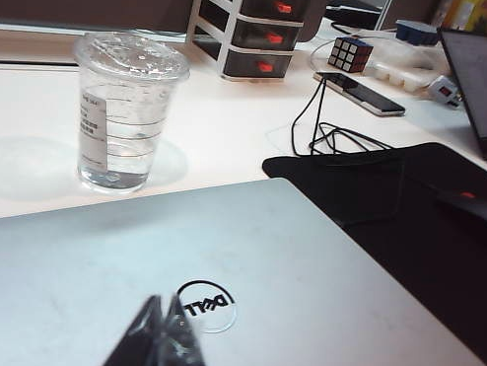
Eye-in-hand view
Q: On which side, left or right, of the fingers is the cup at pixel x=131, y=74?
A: left
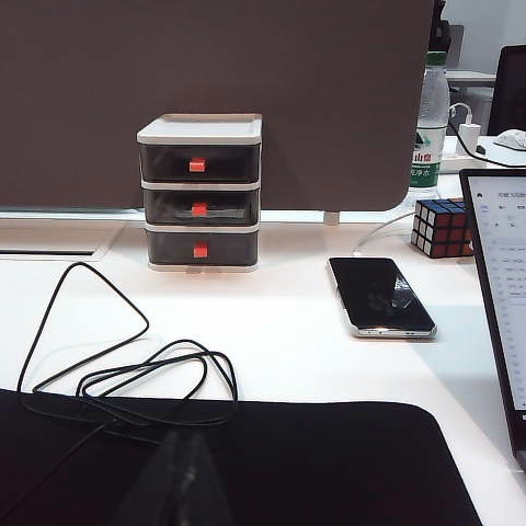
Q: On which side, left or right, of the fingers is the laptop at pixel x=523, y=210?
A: right
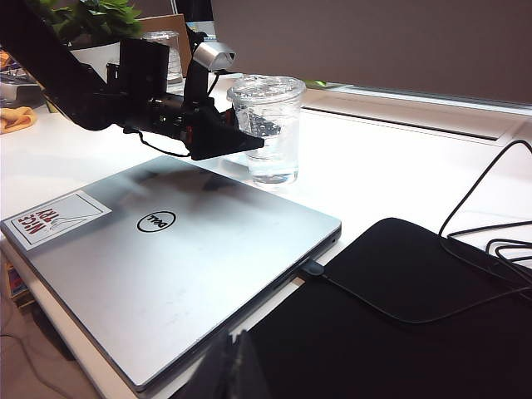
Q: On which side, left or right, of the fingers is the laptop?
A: left
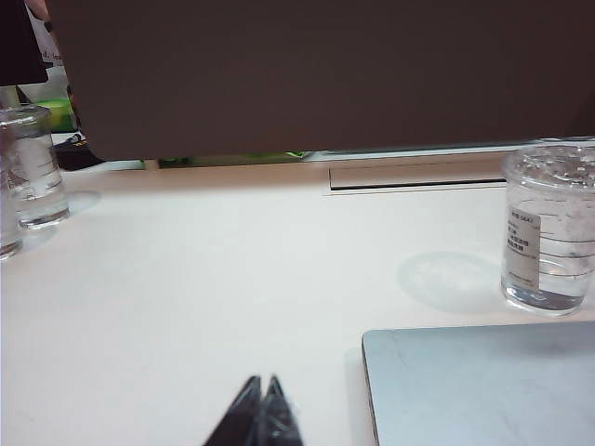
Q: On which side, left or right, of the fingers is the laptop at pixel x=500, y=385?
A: right
